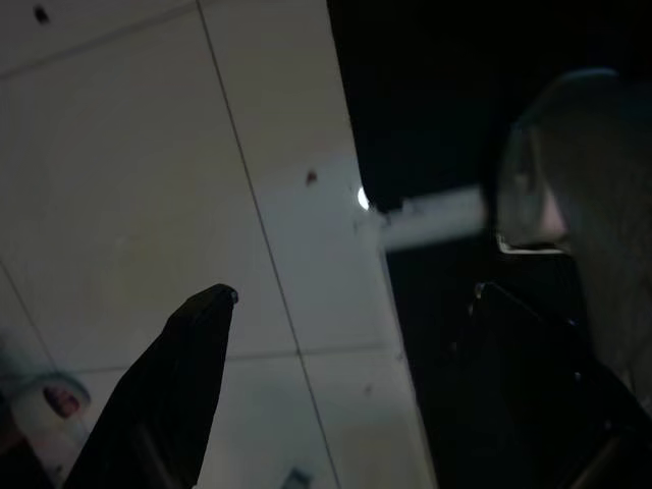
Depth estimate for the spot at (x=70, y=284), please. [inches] 33.4 inches from the camera.
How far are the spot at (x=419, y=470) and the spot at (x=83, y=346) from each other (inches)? Around 29.4 inches, point to point.
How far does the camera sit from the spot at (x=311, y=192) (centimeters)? About 66.9 centimeters.
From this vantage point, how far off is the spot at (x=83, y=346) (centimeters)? It's about 88.4 centimeters away.
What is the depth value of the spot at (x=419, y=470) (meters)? Around 0.800 meters.
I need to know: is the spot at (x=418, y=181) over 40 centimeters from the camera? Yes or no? Yes.
